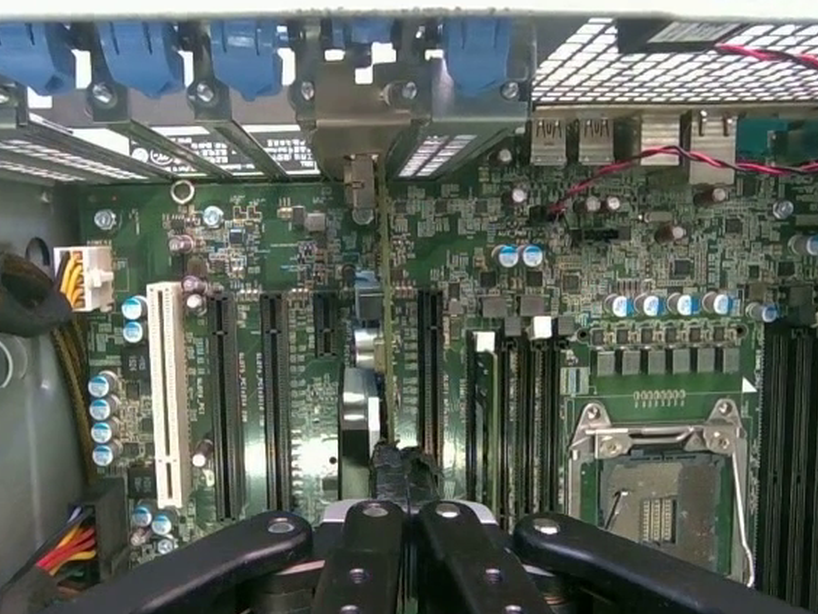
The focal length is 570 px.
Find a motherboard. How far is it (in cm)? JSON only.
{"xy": [564, 353], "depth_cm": 23.1}
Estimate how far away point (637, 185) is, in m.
0.227
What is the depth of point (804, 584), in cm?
24.0
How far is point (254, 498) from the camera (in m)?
0.231
